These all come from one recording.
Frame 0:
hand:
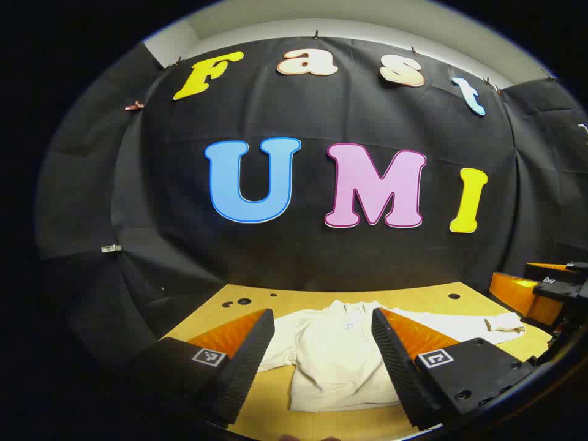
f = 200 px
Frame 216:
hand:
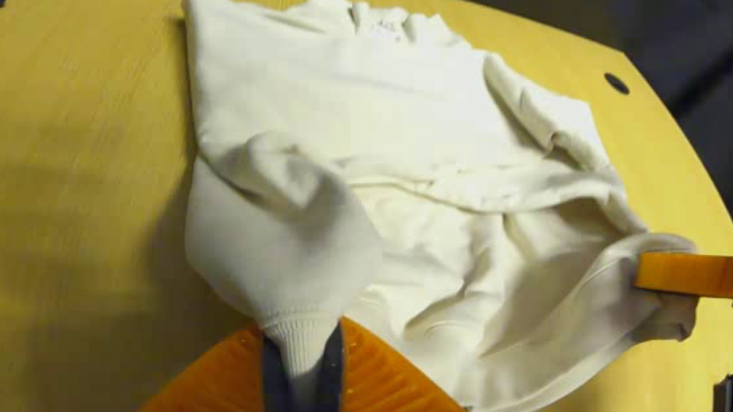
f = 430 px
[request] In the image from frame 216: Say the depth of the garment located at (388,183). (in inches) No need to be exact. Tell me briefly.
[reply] Depth: 11 inches.
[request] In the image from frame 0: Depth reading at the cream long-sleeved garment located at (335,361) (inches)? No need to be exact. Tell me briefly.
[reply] The depth is 13 inches.
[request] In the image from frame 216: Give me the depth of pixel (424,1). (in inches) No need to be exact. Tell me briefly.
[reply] Close to 20 inches.
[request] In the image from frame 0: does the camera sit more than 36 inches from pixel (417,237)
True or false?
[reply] False
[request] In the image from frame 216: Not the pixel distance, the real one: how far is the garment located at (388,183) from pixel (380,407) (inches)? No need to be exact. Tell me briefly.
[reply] 8 inches or so.
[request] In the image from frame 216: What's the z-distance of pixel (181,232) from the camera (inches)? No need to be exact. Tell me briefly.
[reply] 9 inches from the camera.
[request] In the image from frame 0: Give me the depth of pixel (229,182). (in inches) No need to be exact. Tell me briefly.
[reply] It's roughly 25 inches from the lens.
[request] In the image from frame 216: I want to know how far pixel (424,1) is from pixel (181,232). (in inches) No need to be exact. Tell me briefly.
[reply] Roughly 19 inches.
